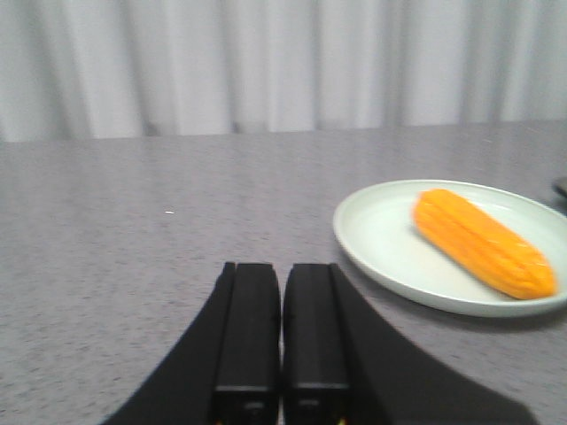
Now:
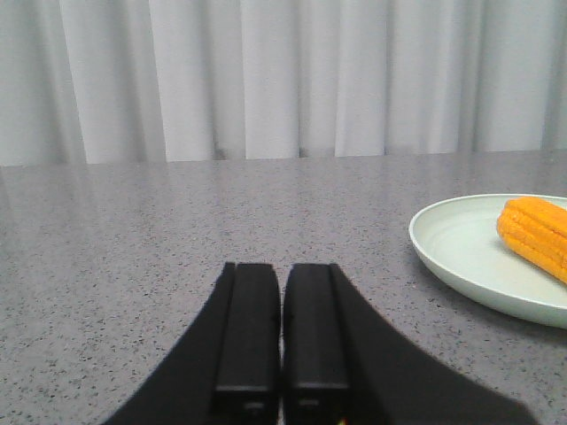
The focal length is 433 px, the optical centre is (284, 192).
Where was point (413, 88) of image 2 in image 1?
[343, 64]
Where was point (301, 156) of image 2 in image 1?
[235, 131]
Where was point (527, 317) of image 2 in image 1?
[431, 306]
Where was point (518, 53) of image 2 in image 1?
[439, 32]
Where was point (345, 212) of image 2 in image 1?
[279, 198]
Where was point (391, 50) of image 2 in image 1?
[321, 25]
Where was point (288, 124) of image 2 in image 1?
[221, 99]
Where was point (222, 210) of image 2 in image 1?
[157, 197]
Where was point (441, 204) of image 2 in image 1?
[365, 192]
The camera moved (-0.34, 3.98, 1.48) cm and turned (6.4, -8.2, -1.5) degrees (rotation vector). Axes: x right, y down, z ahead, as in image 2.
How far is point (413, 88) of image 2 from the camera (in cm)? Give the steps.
Match in image 1: (343, 64)
Lens distortion: small
With the camera's turn undone = (343, 64) rotated by (-6.4, 8.2, 1.5) degrees = (408, 115)
Parallax in y = 115 − 88 = 27 px
Pixels from centre = 115 − 192 = -77 px
Depth = (focal length × move down − pixels from centre × move ahead) ÷ parallax = (433 × 3.98 − (-77) × 1.48) ÷ 27 = (1723.34 − (-113.96)) ÷ 27 = 1837.3 ÷ 27 = 68.0 cm
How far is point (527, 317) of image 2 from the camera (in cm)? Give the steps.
Match in image 1: (431, 306)
Lens distortion: small
With the camera's turn undone = (431, 306) rotated by (-6.4, 8.2, 1.5) degrees = (508, 374)
Parallax in y = 374 − 317 = 57 px
Pixels from centre = 374 − 192 = 182 px
Depth = (focal length × move down − pixels from centre × move ahead) ÷ parallax = (433 × 3.98 − 182 × 1.48) ÷ 57 = (1723.34 − 269.36) ÷ 57 = 1453.98 ÷ 57 = 25.5 cm
